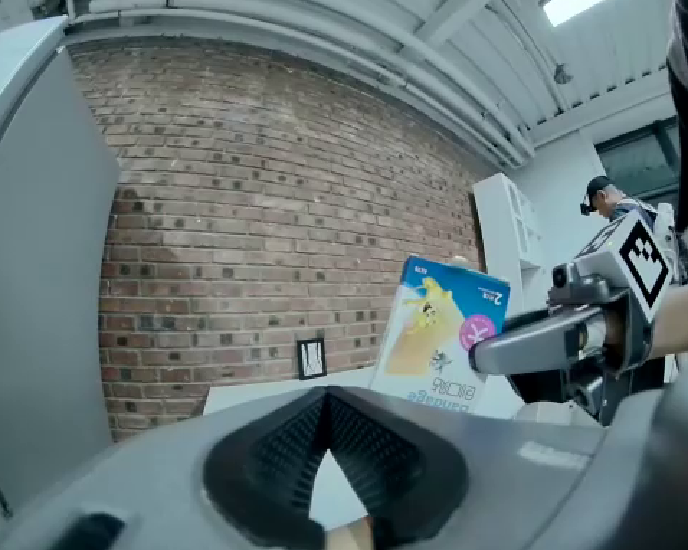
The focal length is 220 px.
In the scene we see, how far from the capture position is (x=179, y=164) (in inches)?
25.65

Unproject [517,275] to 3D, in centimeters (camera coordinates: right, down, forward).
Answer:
(117.4, -0.4, 128.7)

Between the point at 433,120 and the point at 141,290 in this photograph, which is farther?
the point at 433,120

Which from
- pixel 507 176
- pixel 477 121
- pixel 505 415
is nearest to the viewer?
pixel 505 415

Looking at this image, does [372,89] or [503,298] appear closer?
[503,298]

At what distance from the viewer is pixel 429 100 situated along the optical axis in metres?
1.381

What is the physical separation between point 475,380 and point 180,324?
80.3cm

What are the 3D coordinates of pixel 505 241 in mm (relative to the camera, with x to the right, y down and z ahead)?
(1131, -241, 1352)

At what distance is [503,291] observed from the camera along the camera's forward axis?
15.1cm

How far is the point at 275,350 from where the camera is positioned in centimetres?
75.8

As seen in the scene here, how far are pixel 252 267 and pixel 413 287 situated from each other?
0.715 meters

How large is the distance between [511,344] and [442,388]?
5.7 cm

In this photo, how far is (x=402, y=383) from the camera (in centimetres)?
15.0

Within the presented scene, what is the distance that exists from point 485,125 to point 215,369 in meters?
2.561

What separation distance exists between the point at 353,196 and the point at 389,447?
1065 millimetres

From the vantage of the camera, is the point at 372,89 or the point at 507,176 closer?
the point at 372,89

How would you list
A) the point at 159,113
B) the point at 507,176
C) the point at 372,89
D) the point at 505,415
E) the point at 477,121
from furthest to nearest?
the point at 507,176 > the point at 477,121 > the point at 372,89 > the point at 159,113 > the point at 505,415

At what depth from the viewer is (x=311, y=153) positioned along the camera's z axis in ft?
3.116

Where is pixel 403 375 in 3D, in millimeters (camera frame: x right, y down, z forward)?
(45, 73, 150)

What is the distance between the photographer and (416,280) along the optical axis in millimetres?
159

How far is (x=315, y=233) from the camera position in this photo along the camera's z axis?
90.6 cm

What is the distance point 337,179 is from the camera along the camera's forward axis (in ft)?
3.280

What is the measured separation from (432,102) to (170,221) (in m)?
1.897
